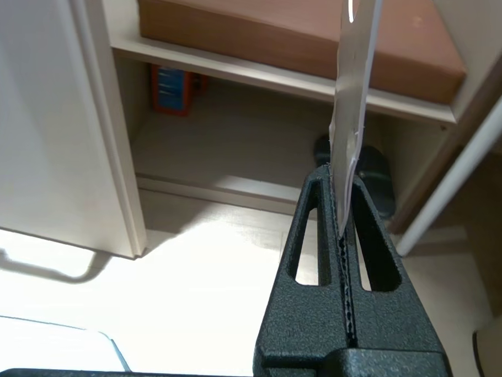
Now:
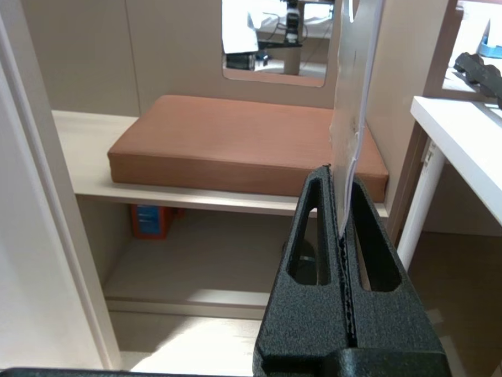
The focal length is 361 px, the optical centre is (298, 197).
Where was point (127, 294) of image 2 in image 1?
[149, 171]
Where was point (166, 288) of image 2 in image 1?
[191, 171]
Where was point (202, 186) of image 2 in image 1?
[249, 56]
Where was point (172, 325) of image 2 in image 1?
[196, 209]
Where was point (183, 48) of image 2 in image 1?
out of view
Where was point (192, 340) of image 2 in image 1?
[217, 226]
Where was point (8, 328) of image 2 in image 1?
[27, 191]
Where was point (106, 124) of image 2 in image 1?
out of view
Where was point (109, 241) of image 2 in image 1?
[128, 111]
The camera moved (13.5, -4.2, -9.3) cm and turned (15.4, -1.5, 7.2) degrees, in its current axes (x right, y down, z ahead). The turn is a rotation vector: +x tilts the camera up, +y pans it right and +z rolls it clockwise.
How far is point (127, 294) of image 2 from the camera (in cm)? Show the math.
Same point in image 1: (149, 171)
Lens distortion: small
Without the rotation = (149, 171) rotated by (-15.4, 1.5, -7.2) degrees = (161, 287)
Disparity in x = 161 - 127 = 34 px
Pixels from centre = 161 - 298 = -137 px
Depth = (focal length * move right - pixels from centre * move ahead) / disparity = (361 * 13.5 - (-137) * (-9.3)) / 34 = (4873.5 - 1274.1) / 34 = 3599.4 / 34 = 105.9 cm
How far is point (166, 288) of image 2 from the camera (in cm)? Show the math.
Same point in image 1: (191, 171)
Lens distortion: small
Without the rotation = (191, 171) rotated by (-15.4, 1.5, -7.2) degrees = (203, 282)
Disparity in x = 203 - 166 = 37 px
Pixels from centre = 203 - 298 = -95 px
Depth = (focal length * move right - pixels from centre * move ahead) / disparity = (361 * 13.5 - (-95) * (-9.3)) / 37 = (4873.5 - 883.5) / 37 = 3990 / 37 = 107.8 cm
